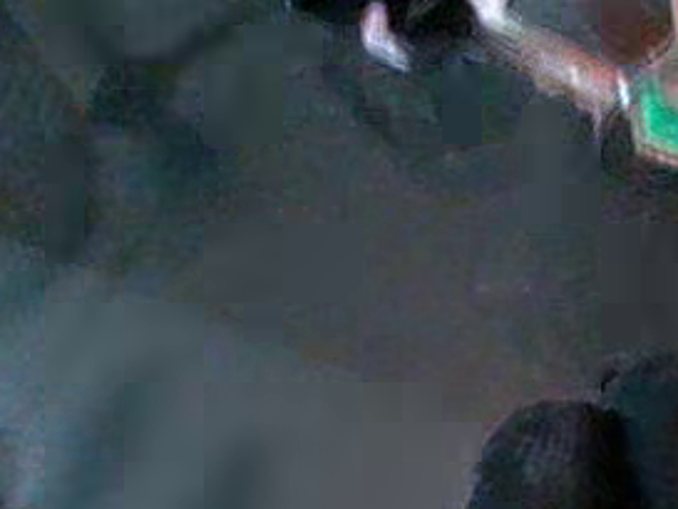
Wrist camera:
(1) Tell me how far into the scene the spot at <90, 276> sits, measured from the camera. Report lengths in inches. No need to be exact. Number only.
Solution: 6
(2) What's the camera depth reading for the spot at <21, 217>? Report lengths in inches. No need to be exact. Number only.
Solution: 7
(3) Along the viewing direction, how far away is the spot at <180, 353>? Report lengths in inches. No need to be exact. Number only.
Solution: 6
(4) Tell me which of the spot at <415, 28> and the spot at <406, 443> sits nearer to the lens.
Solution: spot at <406, 443>
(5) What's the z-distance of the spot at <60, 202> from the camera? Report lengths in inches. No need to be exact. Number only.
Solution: 7
